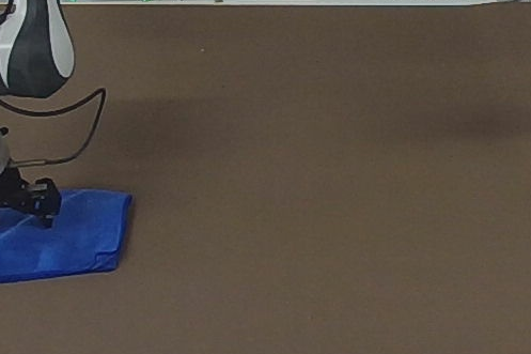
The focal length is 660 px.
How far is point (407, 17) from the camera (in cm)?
123.8
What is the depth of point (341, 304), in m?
0.905
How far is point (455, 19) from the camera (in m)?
1.238
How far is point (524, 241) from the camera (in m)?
0.967
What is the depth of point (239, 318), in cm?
89.4
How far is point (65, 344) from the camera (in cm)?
86.4
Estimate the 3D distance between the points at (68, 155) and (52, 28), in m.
0.333
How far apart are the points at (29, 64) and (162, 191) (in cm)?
33.3
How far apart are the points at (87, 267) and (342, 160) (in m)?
0.411
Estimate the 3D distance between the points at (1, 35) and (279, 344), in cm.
51.3
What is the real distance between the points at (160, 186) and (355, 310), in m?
0.351
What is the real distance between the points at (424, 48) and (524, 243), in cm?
40.1
